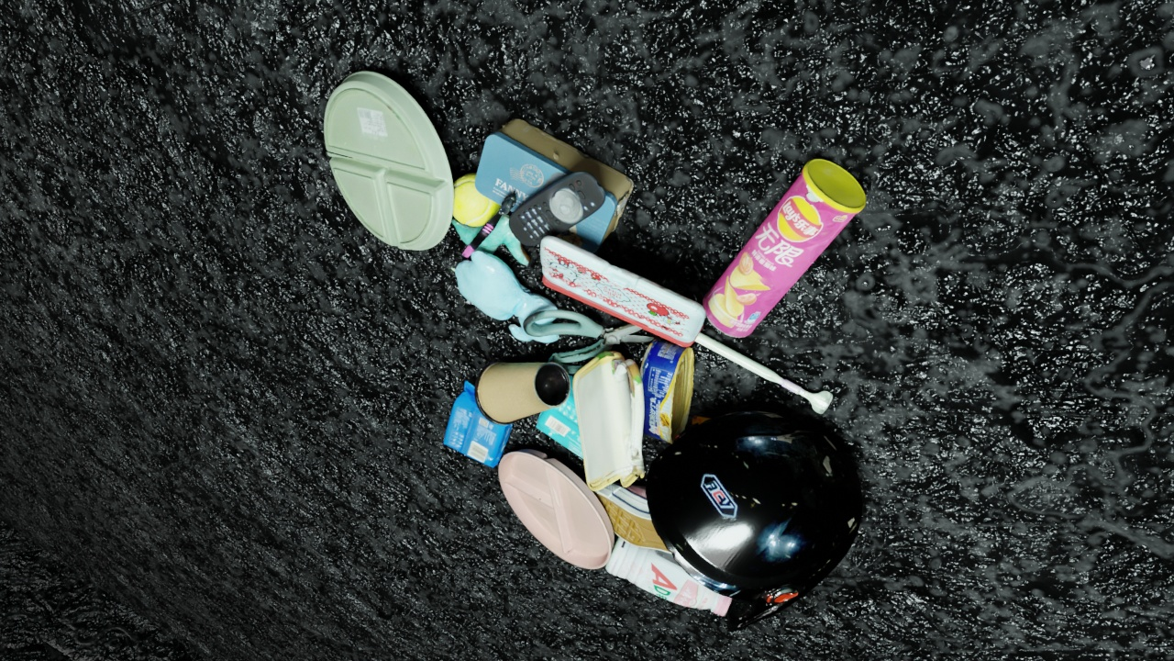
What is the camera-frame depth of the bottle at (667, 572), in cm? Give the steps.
Opposite edges: (611, 552), (730, 606)
Physical span across the line of sight ≈ 20.4 cm
Apparent span = √((730 − 611)² + (606 − 552)²) = 131 px
Focal length ≈ 840 px
Depth = focal length × physical span / apparent span = 840 × 20.4 / 131 = 130.8 cm
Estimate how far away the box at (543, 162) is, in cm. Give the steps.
Opposite edges: (482, 147), (619, 218)
Physical span across the line of sight ≈ 17.8 cm
Apparent span = √((619 − 482)² + (218 − 147)²) = 154 px
Depth = focal length × physical span / apparent span = 840 × 17.8 / 154 = 97.1 cm
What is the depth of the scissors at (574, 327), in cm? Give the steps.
Opposite edges: (532, 313), (652, 340)
Physical span across the line of sight ≈ 16.0 cm
Apparent span = √((652 − 532)² + (340 − 313)²) = 123 px
Depth = focal length × physical span / apparent span = 840 × 16.0 / 123 = 109.3 cm
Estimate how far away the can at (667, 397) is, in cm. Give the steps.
Opposite edges: (667, 341), (667, 443)
Physical span across the line of sight ≈ 13.0 cm
Apparent span = 443 − 341 = 102 px
Depth = focal length × physical span / apparent span = 840 × 13.0 / 102 = 107.1 cm
